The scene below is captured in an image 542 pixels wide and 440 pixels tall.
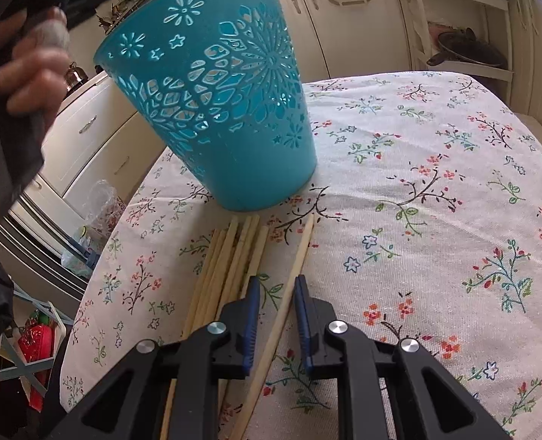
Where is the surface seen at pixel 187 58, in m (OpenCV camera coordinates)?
(-0.040, -0.076, 0.085)

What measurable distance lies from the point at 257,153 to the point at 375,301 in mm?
109

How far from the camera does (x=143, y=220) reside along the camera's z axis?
236mm

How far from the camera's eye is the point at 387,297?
0.105 m

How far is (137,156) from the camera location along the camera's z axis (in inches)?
48.12

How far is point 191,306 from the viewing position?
0.141 meters

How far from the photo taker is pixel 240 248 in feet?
0.531

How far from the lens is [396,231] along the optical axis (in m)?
0.126

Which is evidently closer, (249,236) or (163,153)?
(249,236)

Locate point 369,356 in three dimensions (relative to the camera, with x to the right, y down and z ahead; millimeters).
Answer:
(31, 43, 60)

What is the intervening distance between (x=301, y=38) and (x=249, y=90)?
0.941 meters

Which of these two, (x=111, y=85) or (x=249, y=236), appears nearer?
(x=249, y=236)

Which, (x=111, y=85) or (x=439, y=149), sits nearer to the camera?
(x=439, y=149)

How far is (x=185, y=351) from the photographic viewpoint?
0.211ft

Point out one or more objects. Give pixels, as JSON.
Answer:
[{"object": "lone chopstick", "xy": [290, 292]}]

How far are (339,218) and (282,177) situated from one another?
0.160ft

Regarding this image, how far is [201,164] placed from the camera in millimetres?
146

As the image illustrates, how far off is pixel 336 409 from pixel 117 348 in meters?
0.170
